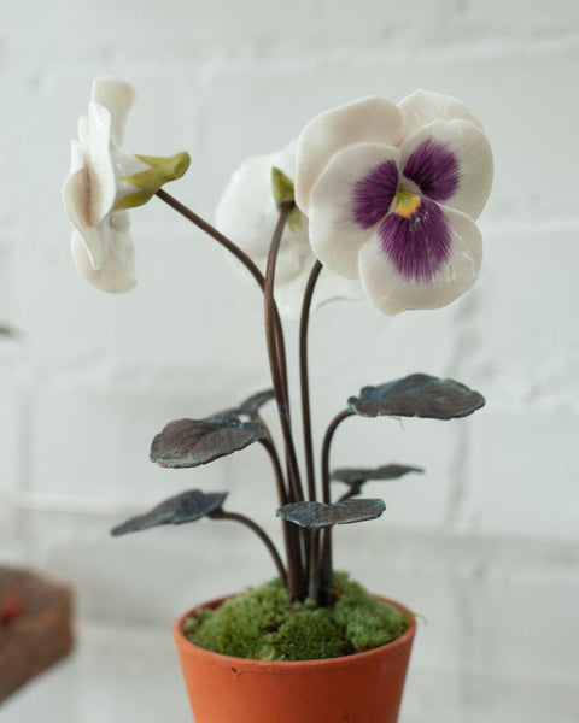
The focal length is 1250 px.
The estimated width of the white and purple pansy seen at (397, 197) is 6.1 cm.
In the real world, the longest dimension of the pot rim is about 6.9 cm.
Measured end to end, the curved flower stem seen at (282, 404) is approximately 12.2 cm.
